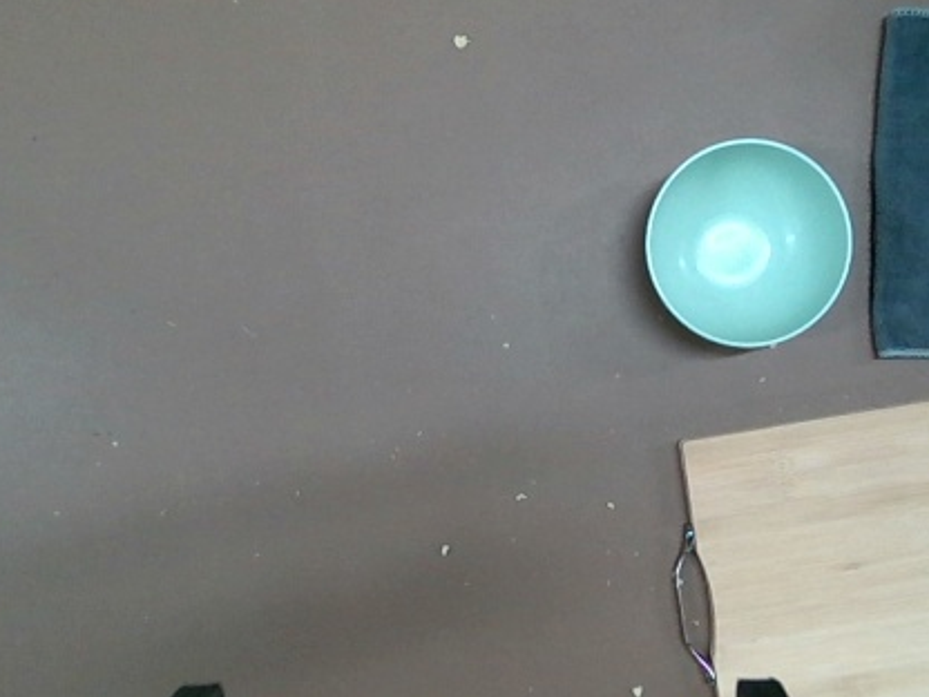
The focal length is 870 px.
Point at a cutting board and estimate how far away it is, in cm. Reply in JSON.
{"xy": [872, 568], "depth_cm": 60.5}
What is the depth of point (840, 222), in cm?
56.1
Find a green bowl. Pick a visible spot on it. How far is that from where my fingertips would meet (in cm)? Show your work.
Where the fingertips would meet: pixel (484, 695), depth ≈ 16.4 cm
Green bowl: pixel (746, 233), depth ≈ 59.3 cm
Forward = object depth − fingertip depth = 59.3 − 16.4 = 42.9 cm
Right of the fingertips ≈ 15.2 cm
Down from the fingertips ≈ -16.1 cm
Straight-line distance = √(forward² + right² + down²) = √(42.9² + 15.2² + (-16.1)²) = 48.3 cm
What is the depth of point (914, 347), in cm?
60.4
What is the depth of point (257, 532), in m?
0.62
